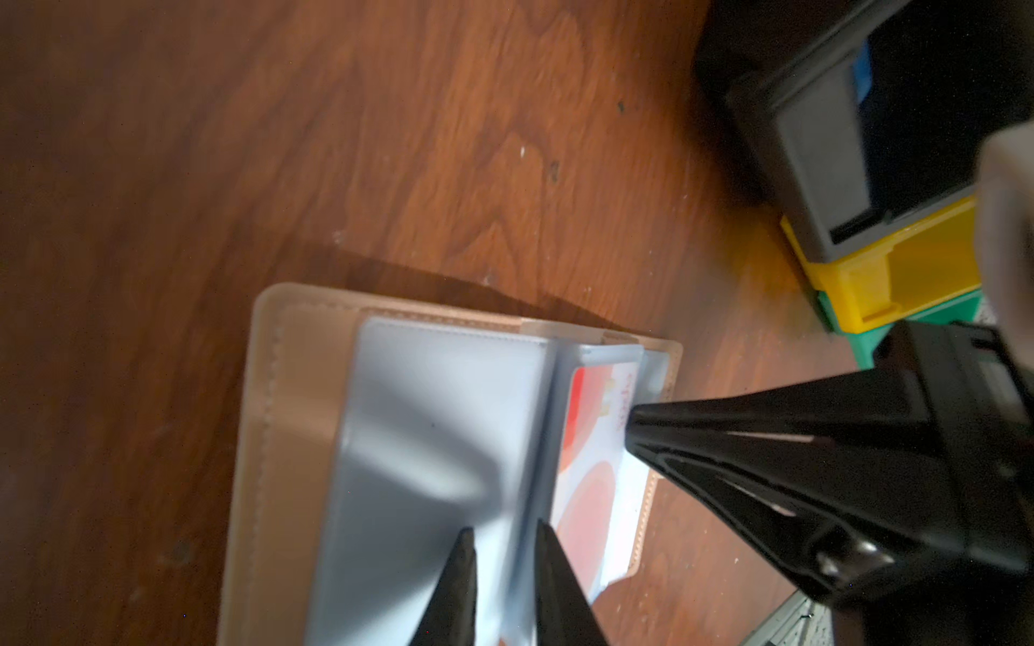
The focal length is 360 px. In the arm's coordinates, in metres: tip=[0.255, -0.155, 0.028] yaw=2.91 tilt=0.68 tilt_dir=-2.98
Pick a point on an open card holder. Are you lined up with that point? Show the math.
Open card holder: at (291, 392)
Going straight down, the gripper lands at: (473, 513)
Offset right in the picture ~ -0.041 m
Offset up in the picture ~ 0.044 m
Picture right, in the arm's axes = (cos(yaw), sin(yaw)) = (cos(2.91), sin(2.91)) = (-0.973, 0.230)
Picture up, in the arm's axes = (-sin(yaw), cos(yaw)) = (-0.230, -0.973)
Move = offset right * picture right + offset up * picture up = -0.041 * (-0.973, 0.230) + 0.044 * (-0.230, -0.973) = (0.030, -0.052) m
New position = tip + move = (0.255, -0.155) + (0.030, -0.052) = (0.285, -0.207) m
Distance to move = sqrt(0.030**2 + (-0.052)**2) = 0.060 m
Lined up (within 0.02 m)? 0.060 >= 0.02, so no
